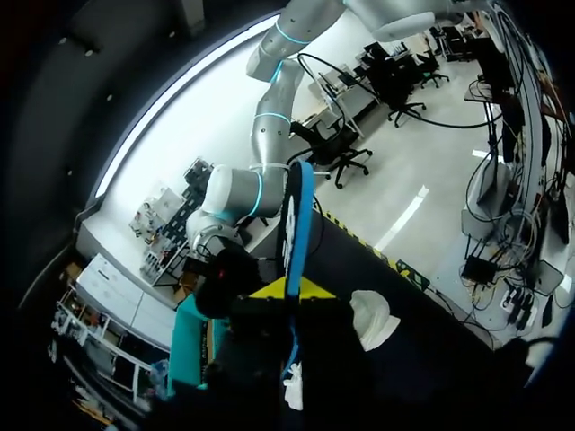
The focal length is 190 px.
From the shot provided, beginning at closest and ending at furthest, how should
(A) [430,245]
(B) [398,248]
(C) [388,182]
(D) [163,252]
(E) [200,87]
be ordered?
(A) [430,245] → (B) [398,248] → (C) [388,182] → (E) [200,87] → (D) [163,252]

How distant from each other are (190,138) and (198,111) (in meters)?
0.46

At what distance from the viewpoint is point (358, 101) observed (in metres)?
3.09

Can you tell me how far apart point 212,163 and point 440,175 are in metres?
3.00

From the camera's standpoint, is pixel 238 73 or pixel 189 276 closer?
pixel 238 73

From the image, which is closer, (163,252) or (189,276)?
(163,252)

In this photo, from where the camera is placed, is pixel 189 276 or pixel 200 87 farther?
pixel 189 276

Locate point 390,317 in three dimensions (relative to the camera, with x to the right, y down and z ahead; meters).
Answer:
(0.183, 0.194, 0.272)

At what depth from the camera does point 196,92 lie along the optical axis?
231.2 centimetres

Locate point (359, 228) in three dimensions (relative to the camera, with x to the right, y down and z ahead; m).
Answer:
(0.601, 0.148, 1.568)

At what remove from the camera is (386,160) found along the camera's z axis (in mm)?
1916

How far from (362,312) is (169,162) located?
3.26 m

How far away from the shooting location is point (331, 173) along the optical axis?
8.214ft

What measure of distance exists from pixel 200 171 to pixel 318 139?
5.425ft

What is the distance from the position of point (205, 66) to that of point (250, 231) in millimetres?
2786

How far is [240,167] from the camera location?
291.9 centimetres

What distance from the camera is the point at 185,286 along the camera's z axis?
2.79m

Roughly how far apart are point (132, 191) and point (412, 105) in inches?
191.65

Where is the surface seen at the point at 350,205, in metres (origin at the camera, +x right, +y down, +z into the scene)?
(0.611, -0.065, 1.857)

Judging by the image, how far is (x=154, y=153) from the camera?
2444 mm

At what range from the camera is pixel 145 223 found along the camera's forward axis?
109.14 inches

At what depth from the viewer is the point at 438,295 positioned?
29.30 inches

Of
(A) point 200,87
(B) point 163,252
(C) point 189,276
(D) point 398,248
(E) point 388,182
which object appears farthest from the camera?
(C) point 189,276
